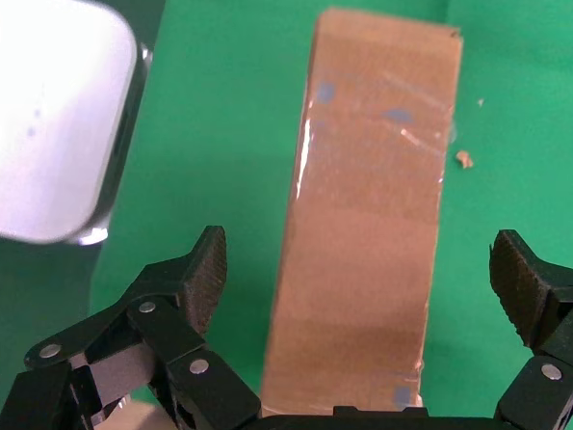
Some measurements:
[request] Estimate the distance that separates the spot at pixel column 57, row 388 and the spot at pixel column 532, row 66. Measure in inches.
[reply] Approximately 18 inches.
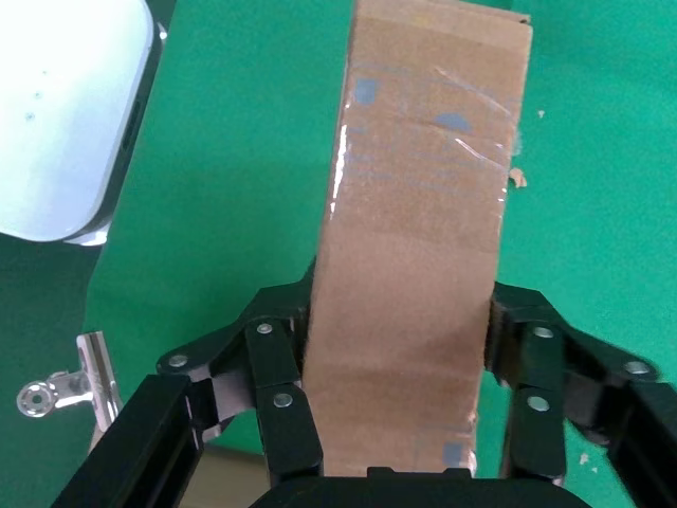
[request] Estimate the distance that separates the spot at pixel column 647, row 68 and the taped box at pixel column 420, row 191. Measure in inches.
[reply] Approximately 15 inches.
